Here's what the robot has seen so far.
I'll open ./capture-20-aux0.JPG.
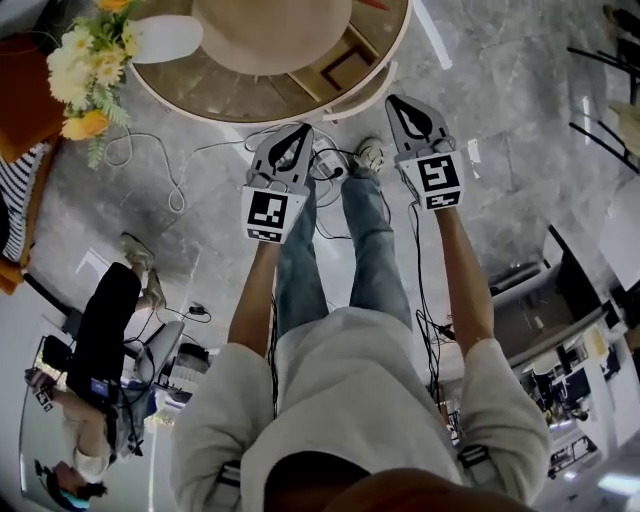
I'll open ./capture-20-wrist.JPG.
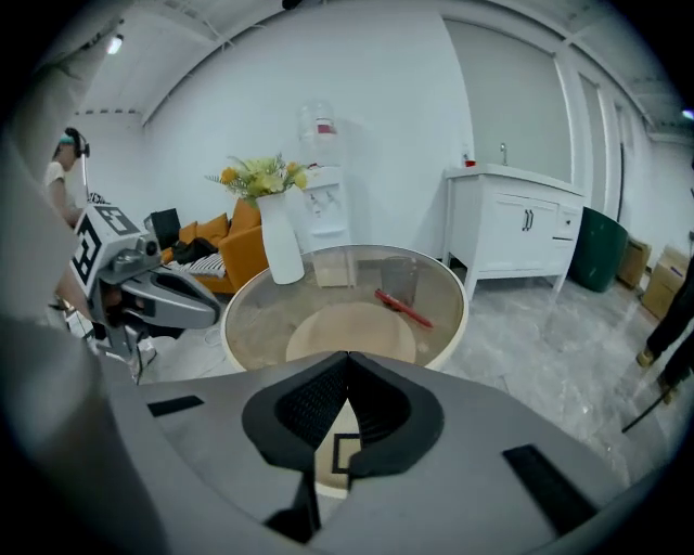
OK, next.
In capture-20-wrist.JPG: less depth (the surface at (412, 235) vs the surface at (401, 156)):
surface at (401, 156)
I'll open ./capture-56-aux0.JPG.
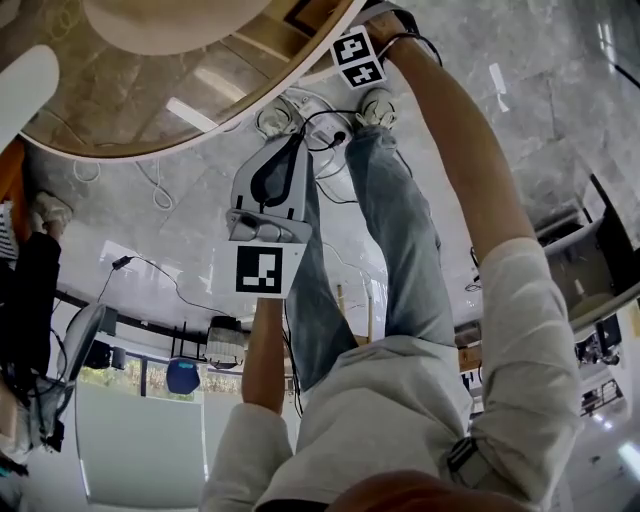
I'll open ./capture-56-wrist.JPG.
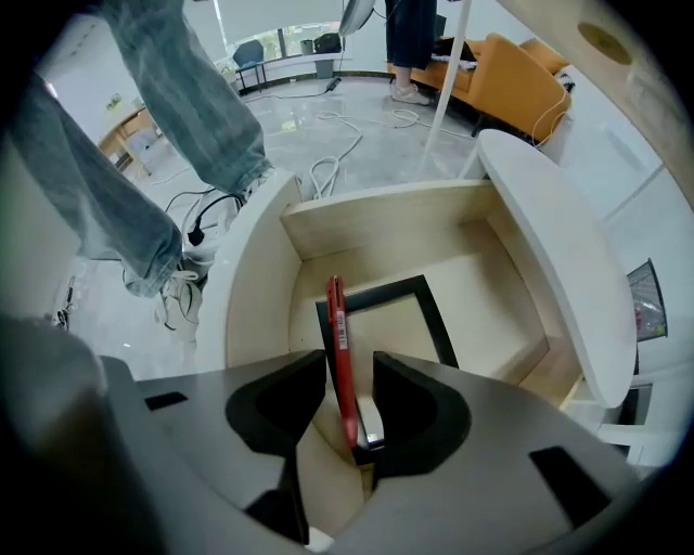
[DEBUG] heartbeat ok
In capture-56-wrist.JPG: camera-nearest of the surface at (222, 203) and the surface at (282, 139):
surface at (222, 203)
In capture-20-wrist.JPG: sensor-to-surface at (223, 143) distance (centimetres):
111.7
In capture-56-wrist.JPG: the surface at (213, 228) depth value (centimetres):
29.3
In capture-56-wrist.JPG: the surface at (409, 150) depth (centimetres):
48.1
